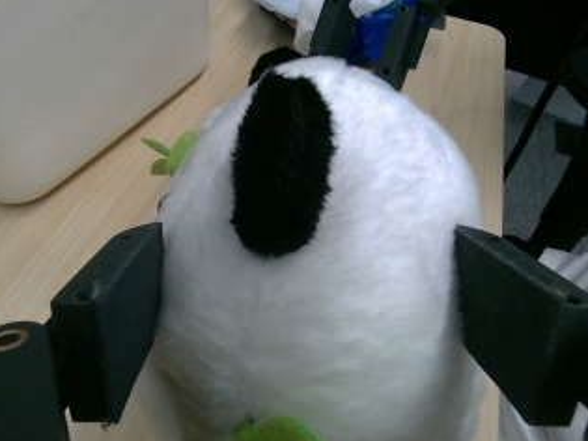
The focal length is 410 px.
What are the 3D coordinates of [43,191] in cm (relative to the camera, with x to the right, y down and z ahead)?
(-18.4, -2.1, 28.3)

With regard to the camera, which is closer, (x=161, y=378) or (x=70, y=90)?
(x=161, y=378)

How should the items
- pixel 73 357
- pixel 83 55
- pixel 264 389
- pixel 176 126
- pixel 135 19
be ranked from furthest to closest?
pixel 176 126
pixel 135 19
pixel 83 55
pixel 264 389
pixel 73 357

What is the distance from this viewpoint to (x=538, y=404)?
72mm

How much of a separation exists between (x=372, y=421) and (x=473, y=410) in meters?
0.04

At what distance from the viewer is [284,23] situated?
18.49 inches

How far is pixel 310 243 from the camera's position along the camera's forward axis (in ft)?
0.27

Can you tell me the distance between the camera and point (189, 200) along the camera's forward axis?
9.3 centimetres

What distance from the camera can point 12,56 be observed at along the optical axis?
0.21m

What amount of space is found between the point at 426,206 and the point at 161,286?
0.06 m

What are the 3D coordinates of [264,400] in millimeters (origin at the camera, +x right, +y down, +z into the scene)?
(-7, 39, 87)

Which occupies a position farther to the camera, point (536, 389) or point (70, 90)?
point (70, 90)

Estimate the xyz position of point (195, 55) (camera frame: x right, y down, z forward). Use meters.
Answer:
(-0.092, -0.153, 0.367)

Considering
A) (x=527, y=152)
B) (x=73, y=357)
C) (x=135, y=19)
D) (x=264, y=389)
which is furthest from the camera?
(x=527, y=152)

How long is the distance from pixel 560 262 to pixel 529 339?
44.7 centimetres

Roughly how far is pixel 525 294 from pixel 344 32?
0.579 feet

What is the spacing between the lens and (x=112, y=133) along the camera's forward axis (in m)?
0.32

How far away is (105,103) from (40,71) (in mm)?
61

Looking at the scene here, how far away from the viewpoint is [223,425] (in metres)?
0.09

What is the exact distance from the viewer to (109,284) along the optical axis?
0.07m

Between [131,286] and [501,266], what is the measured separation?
0.234 feet

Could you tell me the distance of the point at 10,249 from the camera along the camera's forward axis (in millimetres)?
266

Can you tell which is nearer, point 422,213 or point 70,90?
point 422,213
